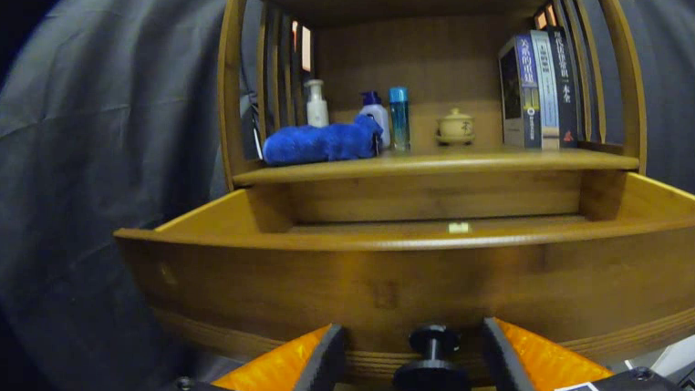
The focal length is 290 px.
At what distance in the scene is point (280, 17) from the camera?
0.49 metres

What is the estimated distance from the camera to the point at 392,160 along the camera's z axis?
1.245 feet

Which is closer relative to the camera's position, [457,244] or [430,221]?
[457,244]

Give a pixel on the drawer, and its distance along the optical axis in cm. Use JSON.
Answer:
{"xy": [439, 285], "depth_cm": 14.1}

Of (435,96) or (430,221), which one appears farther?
(435,96)

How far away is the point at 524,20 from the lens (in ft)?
1.64

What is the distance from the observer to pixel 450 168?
0.32m

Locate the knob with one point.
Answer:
(431, 370)

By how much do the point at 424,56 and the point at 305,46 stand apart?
0.29m

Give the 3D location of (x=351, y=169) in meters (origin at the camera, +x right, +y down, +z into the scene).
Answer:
(0.005, -0.036, 0.364)

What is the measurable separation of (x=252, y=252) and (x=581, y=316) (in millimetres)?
209

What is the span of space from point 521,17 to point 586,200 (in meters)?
0.54

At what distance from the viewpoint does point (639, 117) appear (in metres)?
0.20

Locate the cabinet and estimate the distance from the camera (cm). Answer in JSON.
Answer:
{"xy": [431, 53], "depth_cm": 61.3}

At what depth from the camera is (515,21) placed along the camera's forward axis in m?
0.51

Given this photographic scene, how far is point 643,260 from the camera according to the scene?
10.0cm

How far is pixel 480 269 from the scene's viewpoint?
0.432 feet

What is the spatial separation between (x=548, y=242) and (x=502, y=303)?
47 millimetres

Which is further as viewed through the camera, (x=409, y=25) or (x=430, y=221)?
(x=409, y=25)

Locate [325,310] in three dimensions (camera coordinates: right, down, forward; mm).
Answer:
(-17, 80, 168)

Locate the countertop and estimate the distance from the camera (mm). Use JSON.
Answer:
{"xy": [475, 163], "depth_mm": 309}
